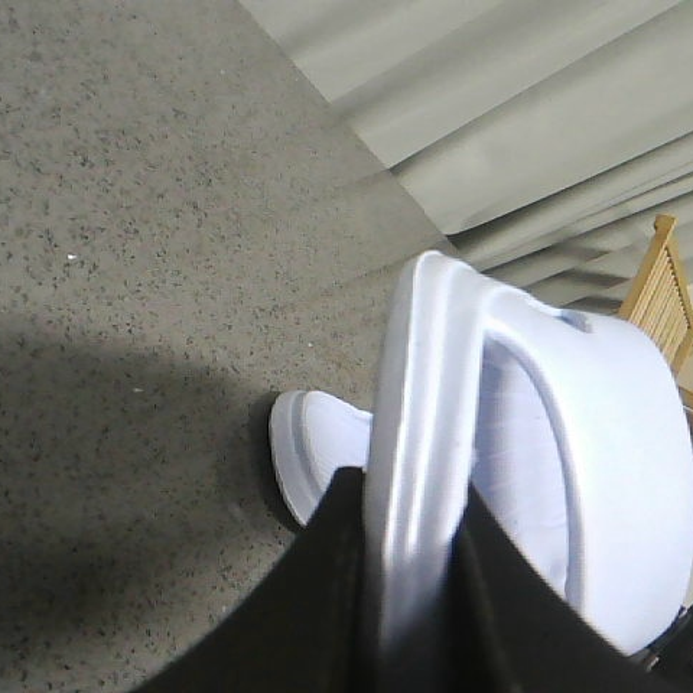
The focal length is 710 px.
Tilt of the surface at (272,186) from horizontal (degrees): 0
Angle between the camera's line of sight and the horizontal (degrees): 23
